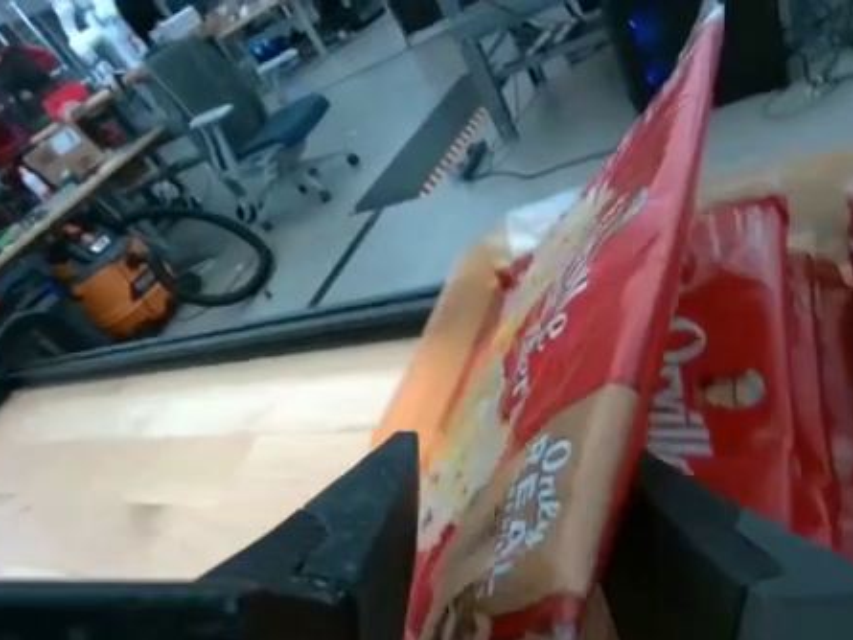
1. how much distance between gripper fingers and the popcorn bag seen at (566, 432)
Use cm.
Roughly 2.6 centimetres
